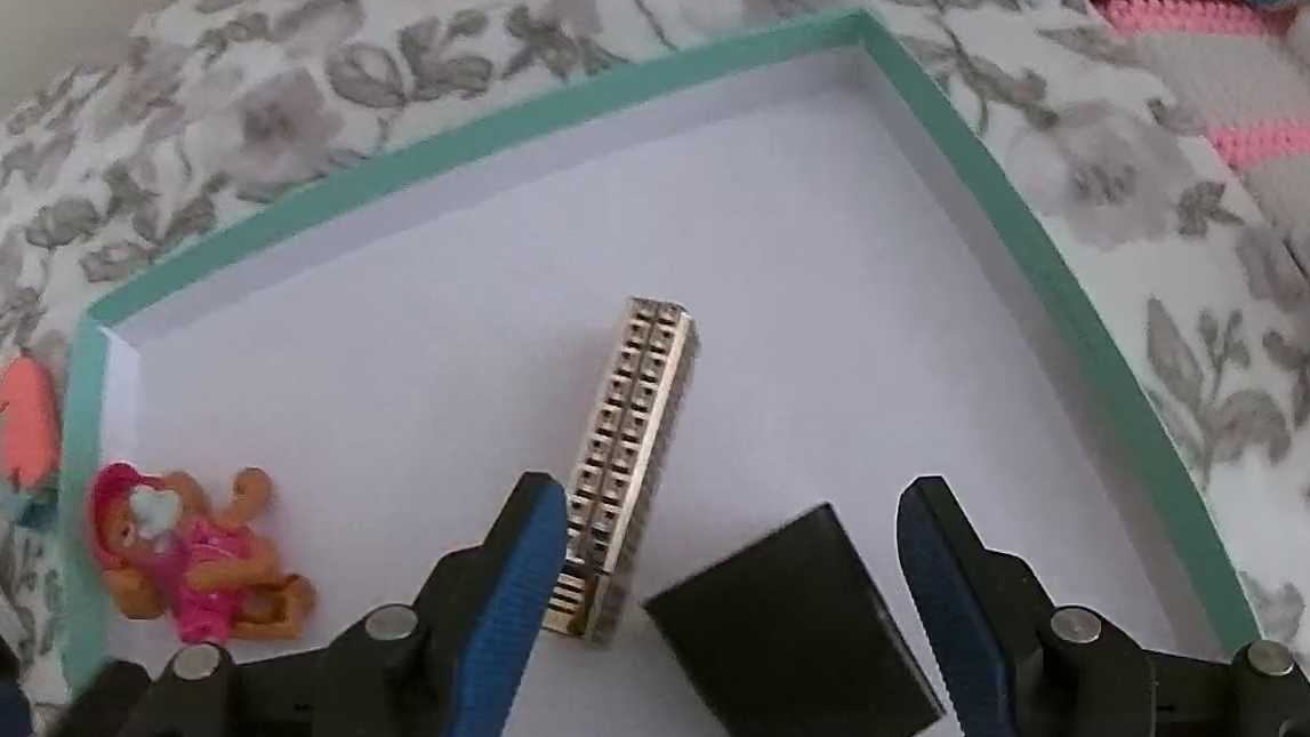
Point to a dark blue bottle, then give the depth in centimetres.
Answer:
can't see any dark blue bottle
Locate the gold patterned case and estimate the distance from the camera (centimetres).
Answer:
(x=625, y=464), 14.8 centimeters
